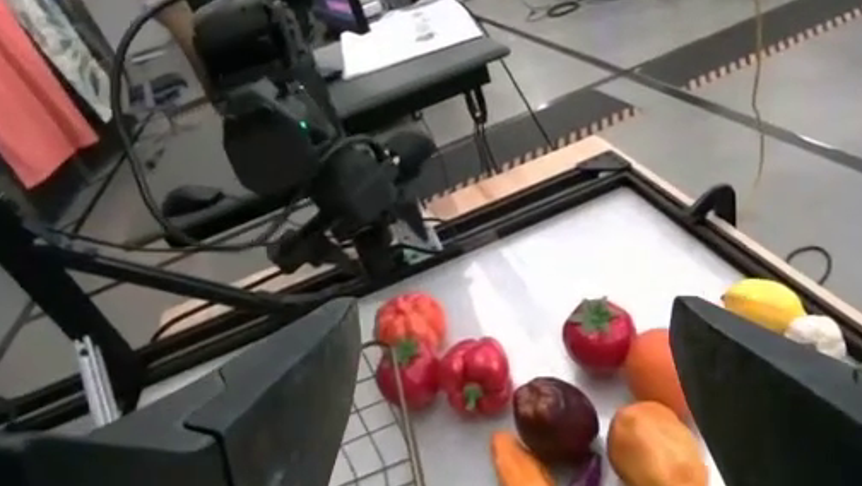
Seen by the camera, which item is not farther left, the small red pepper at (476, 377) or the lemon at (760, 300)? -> the lemon
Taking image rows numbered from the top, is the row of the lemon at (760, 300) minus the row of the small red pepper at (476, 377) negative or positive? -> negative
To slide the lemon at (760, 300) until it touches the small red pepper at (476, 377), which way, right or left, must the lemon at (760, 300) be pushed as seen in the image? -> left
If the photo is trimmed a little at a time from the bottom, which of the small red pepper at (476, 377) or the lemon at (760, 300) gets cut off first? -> the small red pepper
